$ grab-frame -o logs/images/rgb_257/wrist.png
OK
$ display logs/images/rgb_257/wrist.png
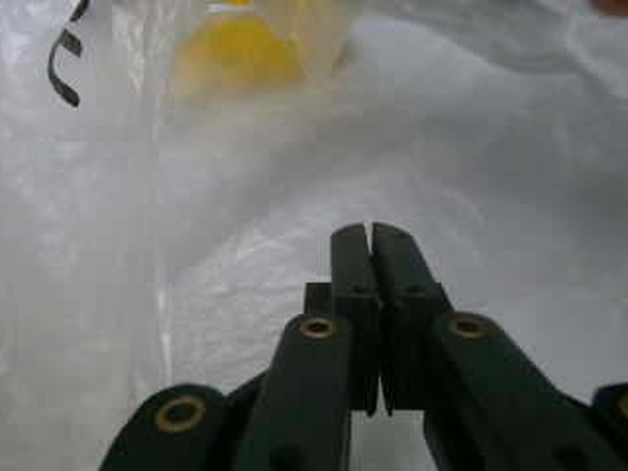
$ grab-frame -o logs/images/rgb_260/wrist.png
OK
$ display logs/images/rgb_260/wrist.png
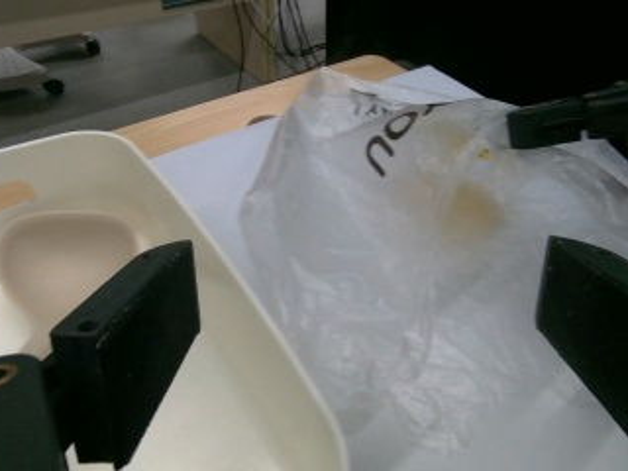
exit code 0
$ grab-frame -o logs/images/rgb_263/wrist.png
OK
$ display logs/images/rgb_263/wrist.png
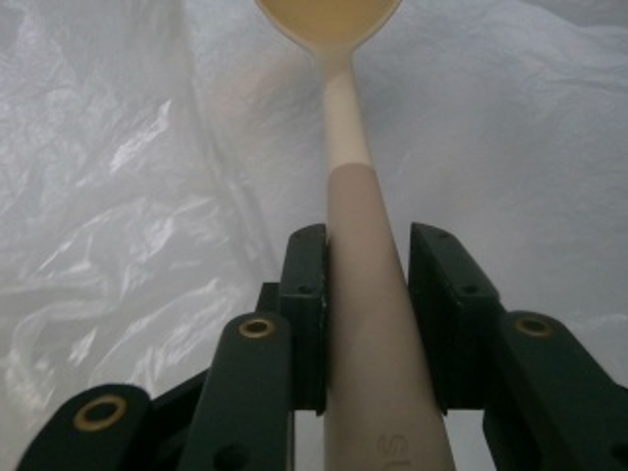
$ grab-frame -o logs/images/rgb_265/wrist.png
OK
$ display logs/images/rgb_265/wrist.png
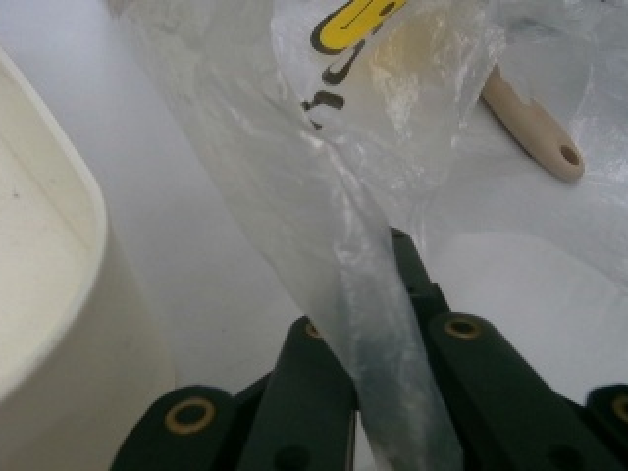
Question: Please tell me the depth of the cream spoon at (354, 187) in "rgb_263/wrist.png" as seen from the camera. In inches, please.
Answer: 5.3

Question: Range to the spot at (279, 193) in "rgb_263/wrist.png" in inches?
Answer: 9.1

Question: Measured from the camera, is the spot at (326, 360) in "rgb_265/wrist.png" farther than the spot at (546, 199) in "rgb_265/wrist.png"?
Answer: Nope

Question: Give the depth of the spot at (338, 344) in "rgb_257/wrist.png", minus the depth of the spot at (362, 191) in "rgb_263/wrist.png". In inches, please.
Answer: -2.5

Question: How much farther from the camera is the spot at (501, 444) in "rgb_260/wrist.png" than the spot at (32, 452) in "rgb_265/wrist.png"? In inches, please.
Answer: 6.4

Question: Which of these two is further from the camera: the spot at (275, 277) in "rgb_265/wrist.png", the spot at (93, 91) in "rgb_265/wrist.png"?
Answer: spot at (93, 91) in "rgb_265/wrist.png"

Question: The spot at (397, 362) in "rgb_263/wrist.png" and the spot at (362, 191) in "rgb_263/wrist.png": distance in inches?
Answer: 2.6

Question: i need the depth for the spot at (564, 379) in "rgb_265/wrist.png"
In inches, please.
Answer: 6.4

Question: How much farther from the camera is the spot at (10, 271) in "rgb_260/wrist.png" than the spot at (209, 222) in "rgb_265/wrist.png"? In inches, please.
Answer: 3.2

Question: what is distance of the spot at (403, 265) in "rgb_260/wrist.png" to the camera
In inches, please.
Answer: 12.7

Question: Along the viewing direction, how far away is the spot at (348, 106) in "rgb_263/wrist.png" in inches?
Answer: 7.1

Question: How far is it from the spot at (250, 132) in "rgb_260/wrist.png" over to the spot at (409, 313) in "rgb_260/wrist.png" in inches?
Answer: 10.1

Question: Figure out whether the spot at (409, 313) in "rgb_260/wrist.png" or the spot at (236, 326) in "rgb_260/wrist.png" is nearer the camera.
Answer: spot at (236, 326) in "rgb_260/wrist.png"

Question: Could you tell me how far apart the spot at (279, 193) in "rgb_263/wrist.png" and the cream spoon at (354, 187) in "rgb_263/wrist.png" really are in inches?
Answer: 4.0

